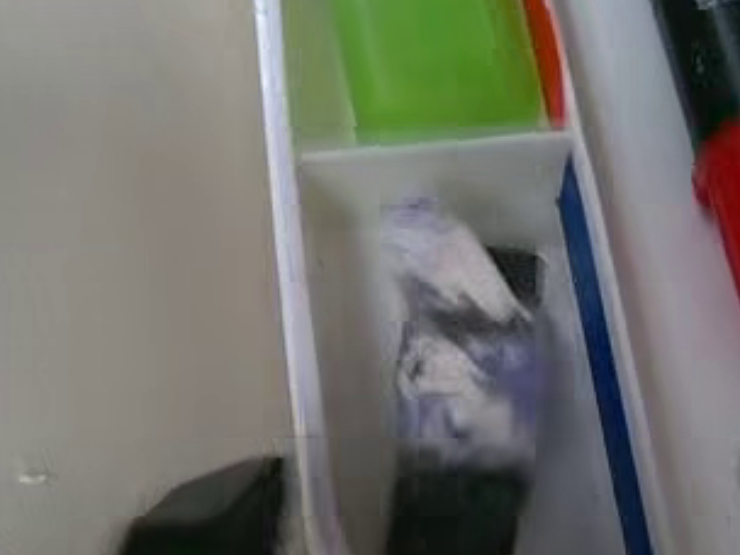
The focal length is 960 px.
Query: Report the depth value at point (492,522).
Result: 111 mm
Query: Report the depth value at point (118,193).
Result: 146 mm
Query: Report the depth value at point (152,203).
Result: 145 mm
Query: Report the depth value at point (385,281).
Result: 134 mm
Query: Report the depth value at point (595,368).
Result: 126 mm
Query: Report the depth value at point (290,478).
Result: 125 mm
